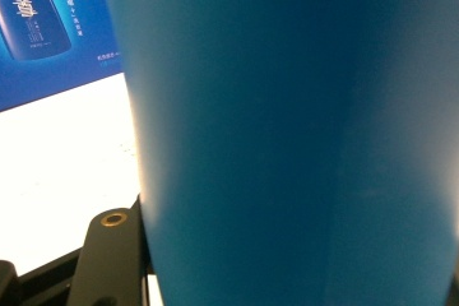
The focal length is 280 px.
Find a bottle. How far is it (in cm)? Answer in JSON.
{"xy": [28, 21], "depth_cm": 30.9}
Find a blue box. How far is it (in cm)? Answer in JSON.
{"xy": [43, 47], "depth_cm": 32.8}
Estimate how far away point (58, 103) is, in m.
0.326
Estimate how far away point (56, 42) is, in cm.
33.6
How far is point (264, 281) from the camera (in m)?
0.053
